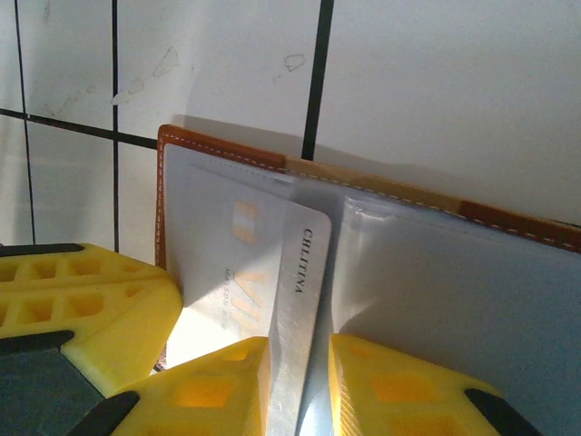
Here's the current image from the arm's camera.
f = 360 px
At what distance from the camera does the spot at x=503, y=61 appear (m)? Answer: 0.069 metres or so.
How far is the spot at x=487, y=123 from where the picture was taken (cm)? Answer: Looks like 7.2 centimetres.
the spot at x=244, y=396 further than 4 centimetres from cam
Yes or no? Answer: yes
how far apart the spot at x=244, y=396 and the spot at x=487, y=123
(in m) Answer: That's roughly 0.071 metres.
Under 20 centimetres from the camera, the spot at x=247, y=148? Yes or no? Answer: yes
